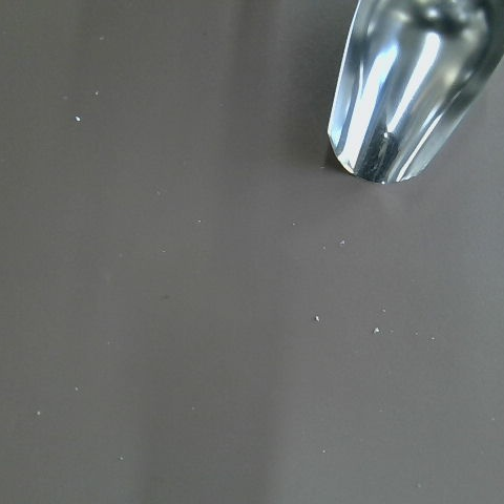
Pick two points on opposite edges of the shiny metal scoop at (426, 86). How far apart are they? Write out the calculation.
Physical span ≈ 8.9 cm
Opposite edges: (340, 66), (474, 98)
Span in pixels = √((474 - 340)² + (98 - 66)²) = 138 px
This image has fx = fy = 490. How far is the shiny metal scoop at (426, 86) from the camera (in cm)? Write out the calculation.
Distance = focal length · physical span / span in pixels = 490 · 8.9 / 138 = 31.6 cm
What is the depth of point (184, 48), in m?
0.355
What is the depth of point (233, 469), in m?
0.324
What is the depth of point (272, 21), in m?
0.351
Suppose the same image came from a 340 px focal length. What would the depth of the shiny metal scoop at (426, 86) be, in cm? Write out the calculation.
Distance = focal length · physical span / span in pixels = 340 · 8.9 / 138 = 21.9 cm
